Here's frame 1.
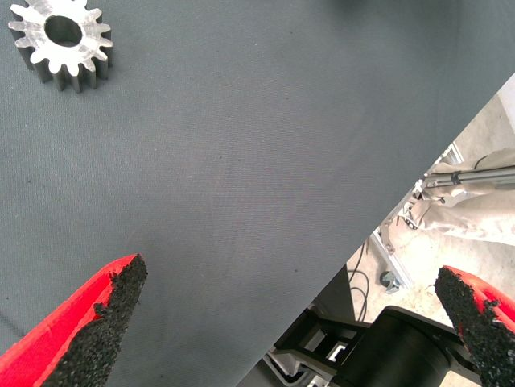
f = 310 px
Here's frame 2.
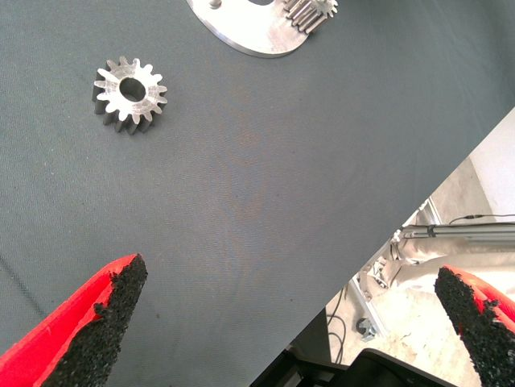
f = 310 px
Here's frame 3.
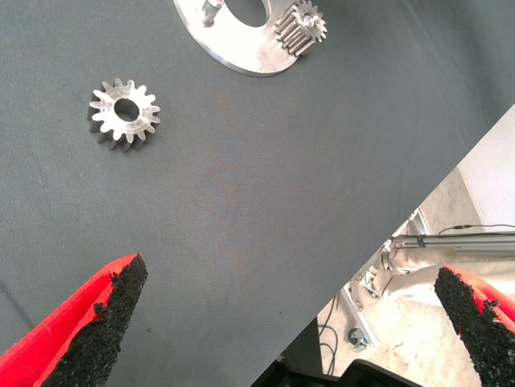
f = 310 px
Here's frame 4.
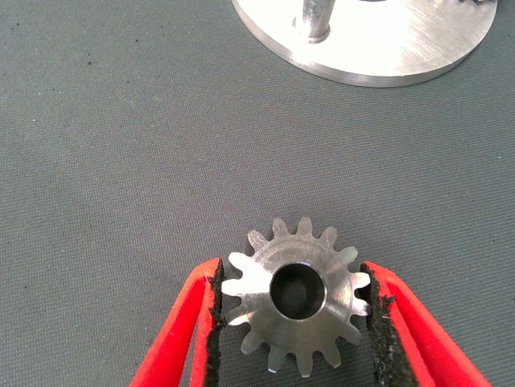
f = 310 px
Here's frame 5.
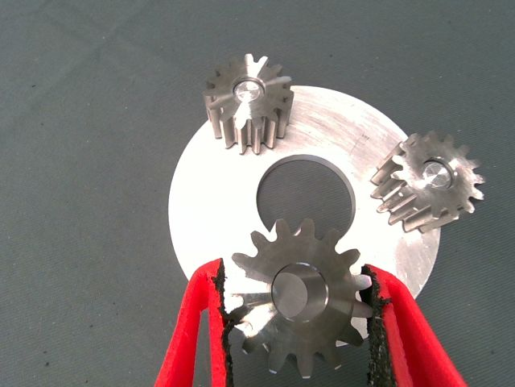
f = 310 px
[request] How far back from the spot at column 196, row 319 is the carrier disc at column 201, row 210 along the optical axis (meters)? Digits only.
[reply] 0.076
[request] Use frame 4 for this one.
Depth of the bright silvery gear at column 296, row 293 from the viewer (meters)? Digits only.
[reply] 0.096
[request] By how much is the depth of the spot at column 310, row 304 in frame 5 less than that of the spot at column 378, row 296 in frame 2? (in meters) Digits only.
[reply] 1.447
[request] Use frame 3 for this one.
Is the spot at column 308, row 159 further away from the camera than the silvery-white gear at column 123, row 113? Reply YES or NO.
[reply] YES
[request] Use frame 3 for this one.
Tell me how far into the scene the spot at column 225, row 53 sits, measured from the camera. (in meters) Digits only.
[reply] 0.263
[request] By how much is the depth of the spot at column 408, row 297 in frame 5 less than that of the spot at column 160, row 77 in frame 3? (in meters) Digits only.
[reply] 0.157
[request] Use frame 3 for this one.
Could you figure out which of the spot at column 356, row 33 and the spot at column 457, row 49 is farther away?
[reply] spot at column 457, row 49
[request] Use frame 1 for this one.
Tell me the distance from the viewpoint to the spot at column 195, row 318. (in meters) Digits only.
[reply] 0.192
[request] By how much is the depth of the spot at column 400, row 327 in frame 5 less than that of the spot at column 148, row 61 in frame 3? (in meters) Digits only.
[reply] 0.156
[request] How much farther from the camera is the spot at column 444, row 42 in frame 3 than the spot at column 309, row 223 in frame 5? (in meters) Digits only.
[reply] 0.391
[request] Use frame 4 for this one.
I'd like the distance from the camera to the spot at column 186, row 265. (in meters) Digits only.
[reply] 0.109
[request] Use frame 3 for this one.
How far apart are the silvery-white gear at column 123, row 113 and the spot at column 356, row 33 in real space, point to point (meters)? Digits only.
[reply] 0.295
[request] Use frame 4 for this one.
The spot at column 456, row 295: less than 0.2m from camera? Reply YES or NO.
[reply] YES
